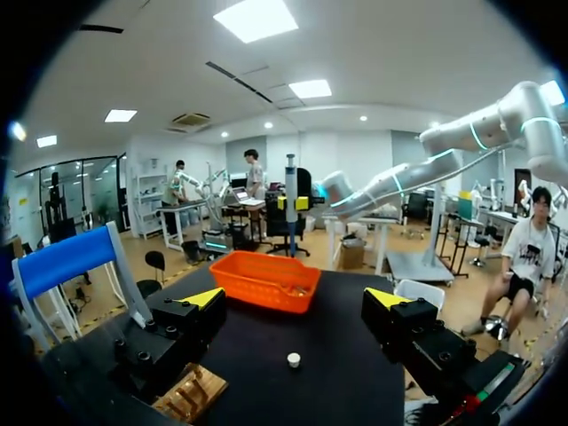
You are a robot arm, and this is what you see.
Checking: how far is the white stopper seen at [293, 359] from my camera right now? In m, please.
0.27
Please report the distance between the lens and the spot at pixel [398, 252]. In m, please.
2.35
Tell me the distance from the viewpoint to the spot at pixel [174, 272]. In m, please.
2.08
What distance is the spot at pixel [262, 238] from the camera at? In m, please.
3.33
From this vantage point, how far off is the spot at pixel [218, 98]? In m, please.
2.60
